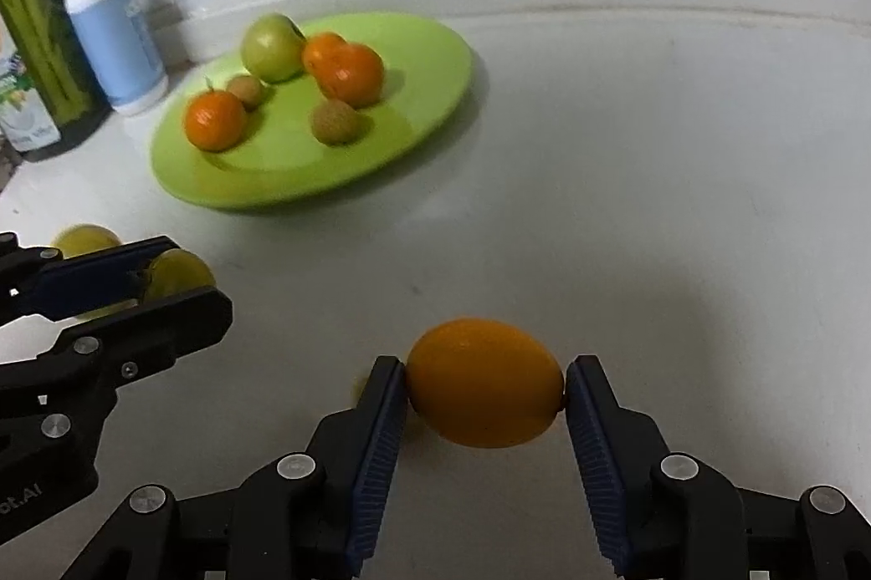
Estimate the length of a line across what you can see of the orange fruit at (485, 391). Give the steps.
Actual size ~ 3.1 cm
Edges: (485, 319), (485, 449)
Apparent size = 449 - 319 = 130 px
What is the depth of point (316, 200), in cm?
26.3
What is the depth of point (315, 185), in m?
0.243
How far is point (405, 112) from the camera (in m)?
0.292
